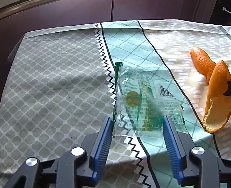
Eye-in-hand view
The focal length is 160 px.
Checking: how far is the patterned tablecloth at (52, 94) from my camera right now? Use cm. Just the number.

19.5

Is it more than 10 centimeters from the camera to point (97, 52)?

Yes.

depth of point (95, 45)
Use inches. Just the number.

10.6

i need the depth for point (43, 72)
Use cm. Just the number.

21.8

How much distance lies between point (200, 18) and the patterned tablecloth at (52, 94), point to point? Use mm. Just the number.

1757

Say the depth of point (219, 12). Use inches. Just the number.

51.0

